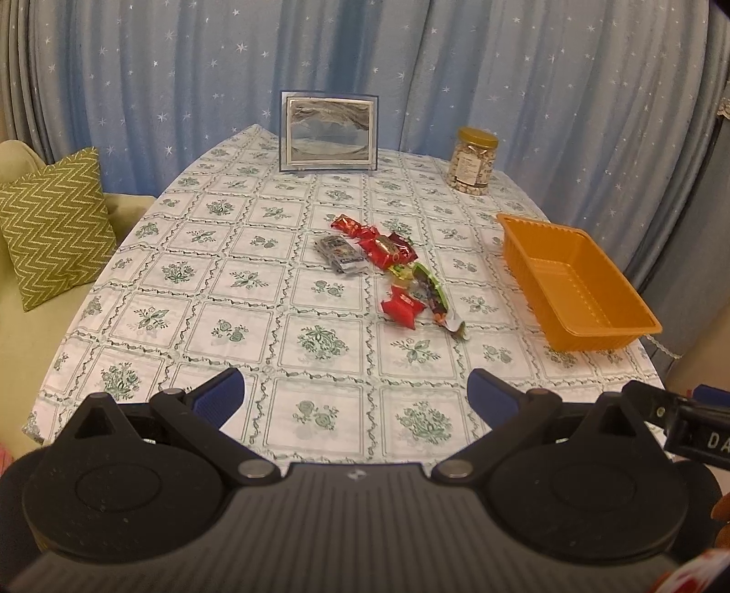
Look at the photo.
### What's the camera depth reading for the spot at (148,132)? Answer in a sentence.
The camera sees the spot at (148,132) at a depth of 34.5 inches.

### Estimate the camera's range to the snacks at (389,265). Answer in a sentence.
Judging by eye, the snacks at (389,265) are 18.1 inches from the camera.

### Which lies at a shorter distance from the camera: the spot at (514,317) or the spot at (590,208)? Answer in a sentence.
Between the spot at (590,208) and the spot at (514,317), the nearer to the camera turns out to be the spot at (514,317).

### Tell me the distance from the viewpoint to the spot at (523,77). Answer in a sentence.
Along the camera's viewing axis, the spot at (523,77) is 29.2 inches out.

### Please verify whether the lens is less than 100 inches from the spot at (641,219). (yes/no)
Yes

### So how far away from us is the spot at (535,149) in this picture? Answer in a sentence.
In this image, the depth of the spot at (535,149) is roughly 37.7 inches.

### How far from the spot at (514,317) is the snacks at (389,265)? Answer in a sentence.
The distance of the snacks at (389,265) from the spot at (514,317) is about 7.4 inches.

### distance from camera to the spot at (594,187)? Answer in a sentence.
The camera is separated from the spot at (594,187) by 39.5 inches.

